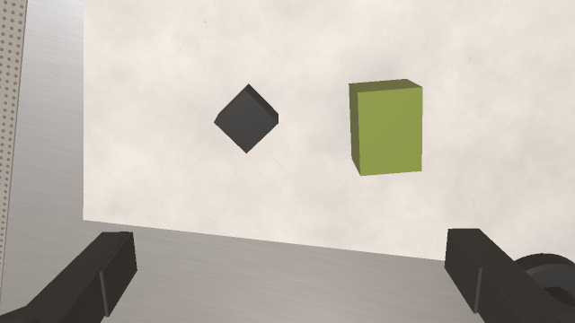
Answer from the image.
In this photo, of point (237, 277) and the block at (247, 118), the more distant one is point (237, 277).
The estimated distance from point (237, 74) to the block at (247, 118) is 4.2 centimeters.
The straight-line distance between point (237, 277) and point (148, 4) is 22.7 centimeters.
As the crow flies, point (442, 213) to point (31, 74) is 33.2 centimeters.
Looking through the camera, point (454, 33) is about 33.2 centimeters away.
